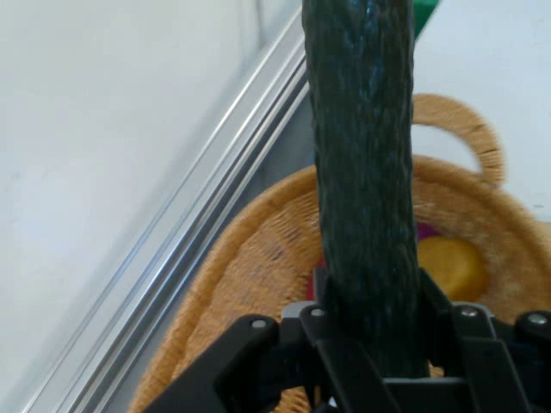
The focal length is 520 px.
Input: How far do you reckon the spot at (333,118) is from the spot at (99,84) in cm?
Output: About 38.0 cm, straight-line.
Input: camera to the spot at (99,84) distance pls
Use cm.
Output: Estimated at 46.9 cm.
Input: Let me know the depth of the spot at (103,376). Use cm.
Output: Roughly 50.0 cm.
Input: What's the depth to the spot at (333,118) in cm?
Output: Estimated at 14.2 cm.
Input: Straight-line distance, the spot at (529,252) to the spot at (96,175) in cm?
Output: About 37.5 cm, straight-line.
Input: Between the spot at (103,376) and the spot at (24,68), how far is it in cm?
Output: 28.6 cm
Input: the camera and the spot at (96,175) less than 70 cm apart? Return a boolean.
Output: true
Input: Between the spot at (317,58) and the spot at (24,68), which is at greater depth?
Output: The spot at (24,68) is further.
